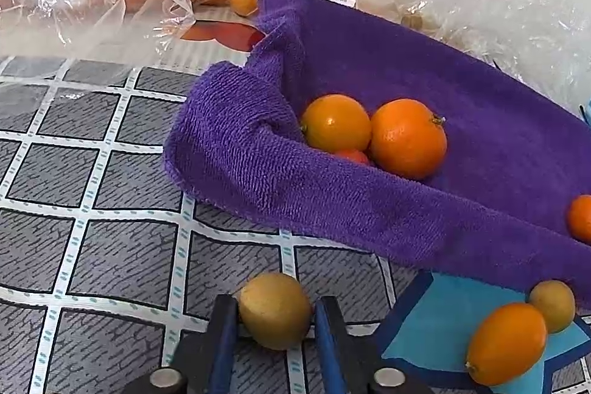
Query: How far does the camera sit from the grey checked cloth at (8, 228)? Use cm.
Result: 12
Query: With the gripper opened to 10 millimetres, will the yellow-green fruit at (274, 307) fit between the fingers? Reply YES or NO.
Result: NO
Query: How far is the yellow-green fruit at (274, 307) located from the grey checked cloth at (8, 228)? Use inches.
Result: 4
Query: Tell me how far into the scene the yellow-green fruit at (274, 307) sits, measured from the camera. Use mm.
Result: 111
